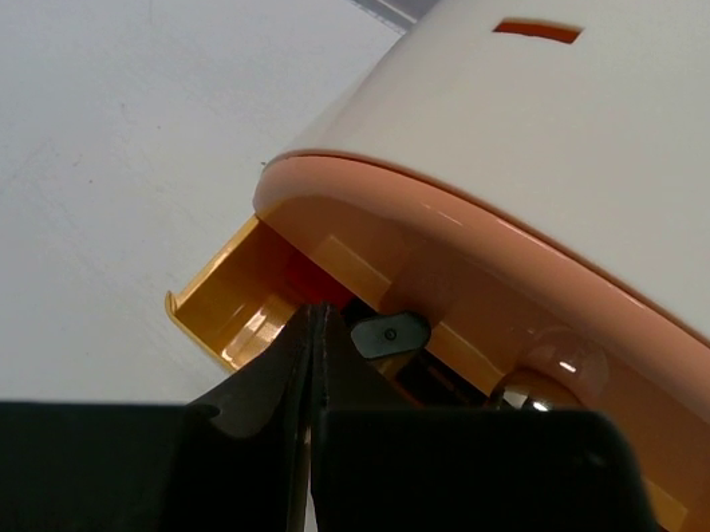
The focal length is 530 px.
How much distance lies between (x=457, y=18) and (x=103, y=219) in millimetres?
304

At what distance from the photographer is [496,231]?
0.350 ft

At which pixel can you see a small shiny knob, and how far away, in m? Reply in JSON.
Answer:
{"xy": [535, 391], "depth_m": 0.129}

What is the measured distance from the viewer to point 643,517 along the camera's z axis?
0.03 metres

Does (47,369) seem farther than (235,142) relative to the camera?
No

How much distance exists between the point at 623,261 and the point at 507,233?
0.072 ft

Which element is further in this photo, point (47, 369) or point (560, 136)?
point (47, 369)

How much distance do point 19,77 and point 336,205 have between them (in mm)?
409

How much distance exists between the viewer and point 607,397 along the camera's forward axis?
0.12 meters

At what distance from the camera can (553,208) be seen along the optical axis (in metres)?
0.11

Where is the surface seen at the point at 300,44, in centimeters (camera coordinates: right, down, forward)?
(-4.5, -18.5, 43.4)

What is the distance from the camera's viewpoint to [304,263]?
241mm

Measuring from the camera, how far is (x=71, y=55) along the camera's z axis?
0.42 metres

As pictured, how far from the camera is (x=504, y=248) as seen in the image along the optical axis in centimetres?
10.6

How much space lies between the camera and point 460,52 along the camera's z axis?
141 mm

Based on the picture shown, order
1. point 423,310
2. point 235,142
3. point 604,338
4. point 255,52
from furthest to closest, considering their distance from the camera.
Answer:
point 255,52, point 235,142, point 423,310, point 604,338

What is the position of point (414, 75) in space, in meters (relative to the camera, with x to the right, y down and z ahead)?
(0.016, -0.052, 0.144)
